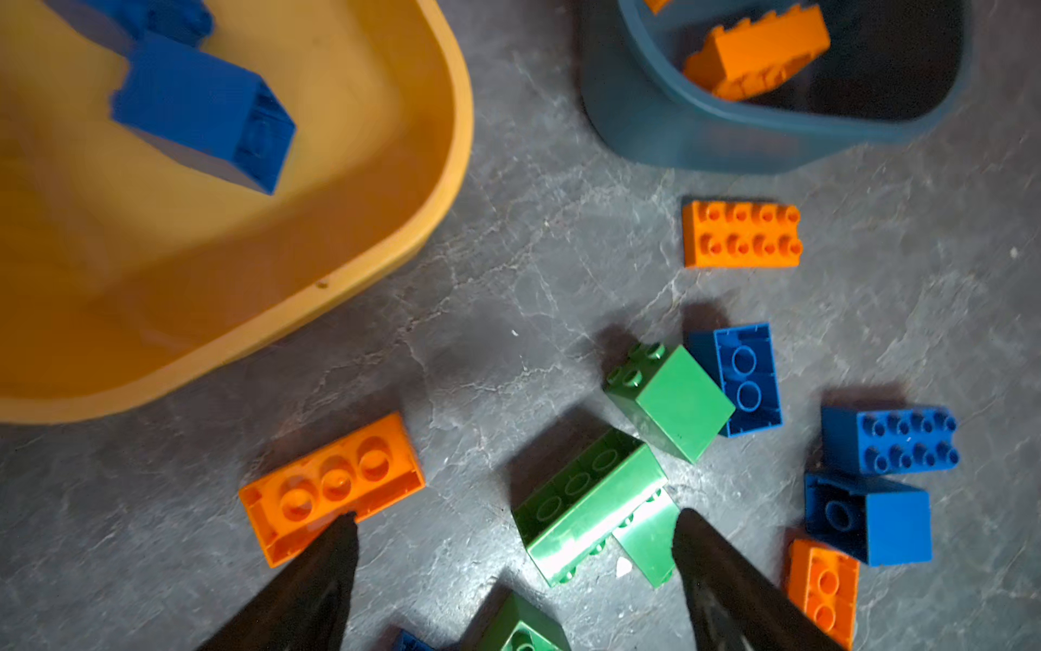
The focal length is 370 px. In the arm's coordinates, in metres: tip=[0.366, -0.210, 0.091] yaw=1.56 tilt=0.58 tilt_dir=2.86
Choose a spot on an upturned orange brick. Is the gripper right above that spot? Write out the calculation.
Upturned orange brick: pixel (332, 484)
Where the gripper would land: (483, 455)
Error right in the picture ≈ -0.063 m
Error up in the picture ≈ -0.006 m
Picture right, in the arm's axes = (cos(yaw), sin(yaw)) = (cos(1.56), sin(1.56)) = (0.011, 1.000)
Picture up, in the arm's axes = (-sin(yaw), cos(yaw)) = (-1.000, 0.011)
Move = error right · picture right + error up · picture up = -0.063 · (0.011, 1.000) + (-0.006) · (-1.000, 0.011) = (0.005, -0.063) m
New position = tip + move = (0.366, -0.210) + (0.005, -0.063) = (0.371, -0.273) m
Length of the move = √(0.005² + (-0.063)²) = 0.063 m
Lined up (within 0.02 m)? 0.063 ≥ 0.02, so no
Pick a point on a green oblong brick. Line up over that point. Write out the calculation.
Green oblong brick: pixel (586, 508)
Where the gripper would land: (483, 455)
Error right in the picture ≈ 0.039 m
Error up in the picture ≈ -0.015 m
Picture right, in the arm's axes = (cos(yaw), sin(yaw)) = (cos(1.56), sin(1.56)) = (0.011, 1.000)
Picture up, in the arm's axes = (-sin(yaw), cos(yaw)) = (-1.000, 0.011)
Move = error right · picture right + error up · picture up = 0.039 · (0.011, 1.000) + (-0.015) · (-1.000, 0.011) = (0.015, 0.039) m
New position = tip + move = (0.366, -0.210) + (0.015, 0.039) = (0.381, -0.171) m
Length of the move = √(0.015² + 0.039²) = 0.042 m
Already lined up (within 0.02 m)? 0.042 ≥ 0.02, so no
